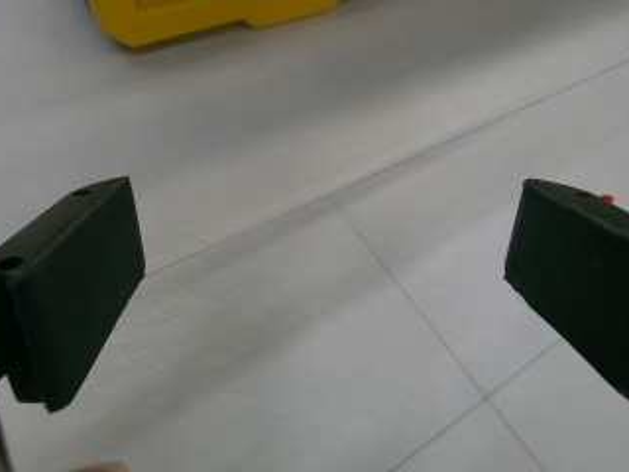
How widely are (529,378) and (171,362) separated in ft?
0.391

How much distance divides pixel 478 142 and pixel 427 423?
13.2 centimetres

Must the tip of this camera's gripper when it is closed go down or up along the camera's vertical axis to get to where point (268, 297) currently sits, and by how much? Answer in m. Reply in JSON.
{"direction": "down", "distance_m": 0.026}

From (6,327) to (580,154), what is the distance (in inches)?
9.29

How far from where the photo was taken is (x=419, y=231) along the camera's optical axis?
173mm

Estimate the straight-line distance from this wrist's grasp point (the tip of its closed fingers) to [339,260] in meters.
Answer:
0.055

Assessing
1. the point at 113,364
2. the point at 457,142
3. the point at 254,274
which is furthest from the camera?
the point at 457,142

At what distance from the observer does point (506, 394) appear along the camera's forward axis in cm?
14.3

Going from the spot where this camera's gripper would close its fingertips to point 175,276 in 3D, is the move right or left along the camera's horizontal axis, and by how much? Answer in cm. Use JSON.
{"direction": "left", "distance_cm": 4.9}

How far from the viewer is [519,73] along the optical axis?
0.786ft

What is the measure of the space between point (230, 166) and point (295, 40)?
0.320ft

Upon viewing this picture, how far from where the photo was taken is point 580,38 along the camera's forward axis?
0.877ft

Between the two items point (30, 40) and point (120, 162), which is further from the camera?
point (30, 40)

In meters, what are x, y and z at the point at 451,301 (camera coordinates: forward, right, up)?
(0.159, 0.050, -0.024)

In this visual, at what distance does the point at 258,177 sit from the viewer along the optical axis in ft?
0.578

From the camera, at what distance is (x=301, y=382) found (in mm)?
136

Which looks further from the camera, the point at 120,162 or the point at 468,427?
the point at 120,162

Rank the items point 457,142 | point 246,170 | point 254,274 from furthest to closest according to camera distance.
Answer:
point 457,142
point 246,170
point 254,274

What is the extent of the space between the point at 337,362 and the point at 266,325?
1.04 inches

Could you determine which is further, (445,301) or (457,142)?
(457,142)

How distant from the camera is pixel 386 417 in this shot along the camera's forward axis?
0.134 meters

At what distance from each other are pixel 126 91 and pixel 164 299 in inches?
4.31

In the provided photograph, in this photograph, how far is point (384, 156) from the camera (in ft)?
0.631

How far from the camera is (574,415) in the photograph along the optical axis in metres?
0.142

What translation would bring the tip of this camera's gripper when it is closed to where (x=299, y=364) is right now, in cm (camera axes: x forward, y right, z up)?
(3.1, -0.5, -4.6)

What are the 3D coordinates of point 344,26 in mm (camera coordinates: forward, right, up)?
(244, 17, 120)

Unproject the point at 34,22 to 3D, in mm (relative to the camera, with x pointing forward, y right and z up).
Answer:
(214, -146, 111)
